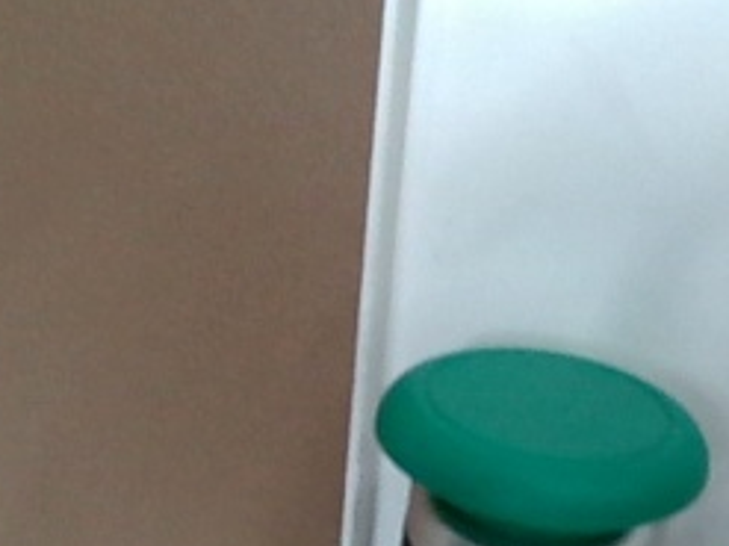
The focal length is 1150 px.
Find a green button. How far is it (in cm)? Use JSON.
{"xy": [544, 453], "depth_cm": 18.2}
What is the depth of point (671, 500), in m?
0.19
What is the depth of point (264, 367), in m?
0.25
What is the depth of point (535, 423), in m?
0.19
